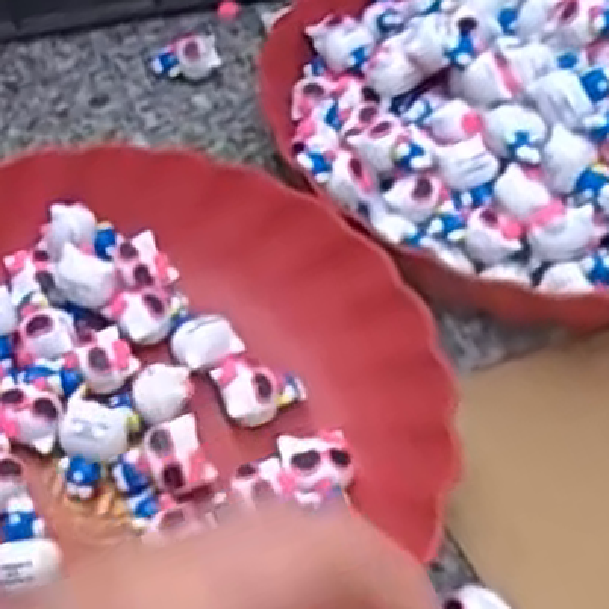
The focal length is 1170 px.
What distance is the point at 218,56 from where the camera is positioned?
0.615 meters

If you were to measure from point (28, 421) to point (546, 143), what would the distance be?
238 mm

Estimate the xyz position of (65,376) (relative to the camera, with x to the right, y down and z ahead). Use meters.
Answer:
(-0.094, 0.029, 0.463)

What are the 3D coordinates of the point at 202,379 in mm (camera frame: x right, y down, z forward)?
(-41, 30, 477)

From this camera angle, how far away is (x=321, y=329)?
0.506 m

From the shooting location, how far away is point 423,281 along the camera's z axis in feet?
1.618

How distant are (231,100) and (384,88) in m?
0.106

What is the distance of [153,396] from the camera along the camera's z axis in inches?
17.90

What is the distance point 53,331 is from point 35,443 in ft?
0.153

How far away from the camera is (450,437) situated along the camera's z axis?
0.425m

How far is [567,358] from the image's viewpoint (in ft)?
1.681

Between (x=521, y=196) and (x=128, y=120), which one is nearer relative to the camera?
(x=521, y=196)

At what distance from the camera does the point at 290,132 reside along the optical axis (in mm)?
565

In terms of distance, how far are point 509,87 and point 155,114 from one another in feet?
0.611

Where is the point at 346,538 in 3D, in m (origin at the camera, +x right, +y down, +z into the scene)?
(0.009, 0.053, 0.286)

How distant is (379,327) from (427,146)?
0.092m

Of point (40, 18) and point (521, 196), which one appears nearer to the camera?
point (521, 196)

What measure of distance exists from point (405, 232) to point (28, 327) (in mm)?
165

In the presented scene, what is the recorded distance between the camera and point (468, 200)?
0.518m

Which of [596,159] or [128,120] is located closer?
[596,159]

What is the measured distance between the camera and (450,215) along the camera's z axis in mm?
513
